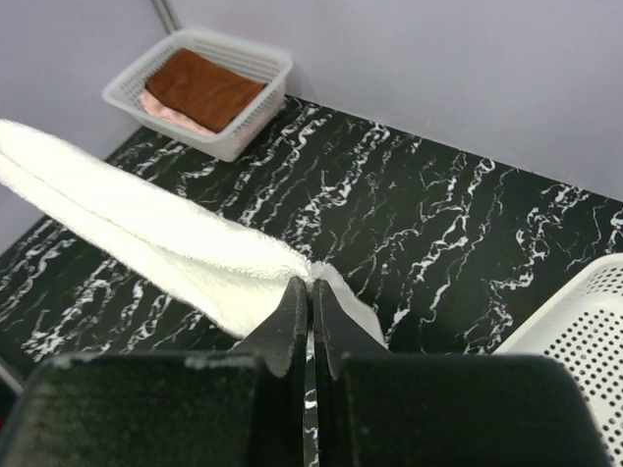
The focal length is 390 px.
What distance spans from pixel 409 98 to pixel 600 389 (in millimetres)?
526

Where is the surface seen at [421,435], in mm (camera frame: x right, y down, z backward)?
(9, 16, -30)

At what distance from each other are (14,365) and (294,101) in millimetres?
715

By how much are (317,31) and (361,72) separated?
10.5cm

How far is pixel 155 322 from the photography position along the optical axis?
62.0 centimetres

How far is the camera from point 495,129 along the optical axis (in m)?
0.639

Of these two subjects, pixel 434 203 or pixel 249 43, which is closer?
pixel 434 203

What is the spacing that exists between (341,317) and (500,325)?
0.514 metres

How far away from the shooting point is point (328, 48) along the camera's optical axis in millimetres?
708

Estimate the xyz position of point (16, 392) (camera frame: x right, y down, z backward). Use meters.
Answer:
(-0.447, 0.242, -0.578)

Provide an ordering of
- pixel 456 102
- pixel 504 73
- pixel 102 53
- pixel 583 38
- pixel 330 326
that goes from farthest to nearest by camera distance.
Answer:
pixel 102 53, pixel 456 102, pixel 504 73, pixel 583 38, pixel 330 326

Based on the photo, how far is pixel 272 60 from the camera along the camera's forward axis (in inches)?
30.97

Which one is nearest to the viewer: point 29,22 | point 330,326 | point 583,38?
point 330,326

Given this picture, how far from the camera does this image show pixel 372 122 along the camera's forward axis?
785mm

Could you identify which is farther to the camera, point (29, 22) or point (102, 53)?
point (102, 53)

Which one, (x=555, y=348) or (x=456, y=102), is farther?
(x=456, y=102)

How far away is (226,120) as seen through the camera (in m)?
0.773

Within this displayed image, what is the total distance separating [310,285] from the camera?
0.137 metres

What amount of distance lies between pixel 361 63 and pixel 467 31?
20.3cm

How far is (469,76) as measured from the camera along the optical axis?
0.591m

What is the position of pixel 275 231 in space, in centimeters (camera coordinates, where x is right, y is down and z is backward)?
(-6.3, -0.4, -67.8)

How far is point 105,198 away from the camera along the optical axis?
159 mm

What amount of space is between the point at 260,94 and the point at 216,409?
74.7 cm
